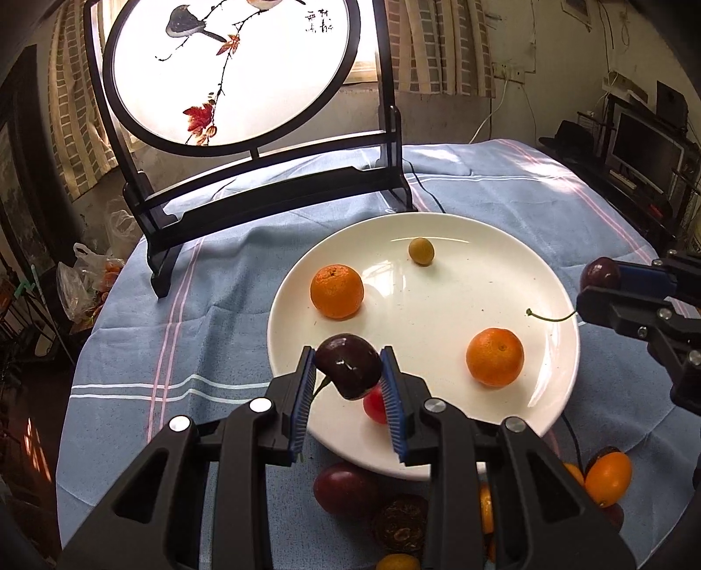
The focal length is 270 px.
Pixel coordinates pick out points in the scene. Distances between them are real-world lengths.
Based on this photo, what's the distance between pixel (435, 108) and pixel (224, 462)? 114.7 cm
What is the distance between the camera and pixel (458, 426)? 6.6 cm
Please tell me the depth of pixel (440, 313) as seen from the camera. 22.3 cm
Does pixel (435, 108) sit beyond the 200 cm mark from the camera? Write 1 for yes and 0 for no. 0
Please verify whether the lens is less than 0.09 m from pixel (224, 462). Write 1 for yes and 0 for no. 1
